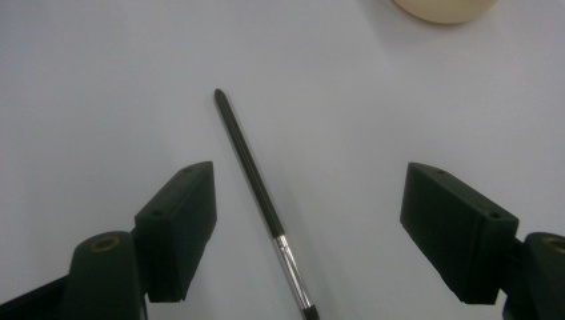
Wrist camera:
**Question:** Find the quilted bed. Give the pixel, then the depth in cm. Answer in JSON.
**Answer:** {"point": null, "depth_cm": null}

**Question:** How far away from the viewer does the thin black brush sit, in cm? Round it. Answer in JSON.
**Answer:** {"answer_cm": 17}

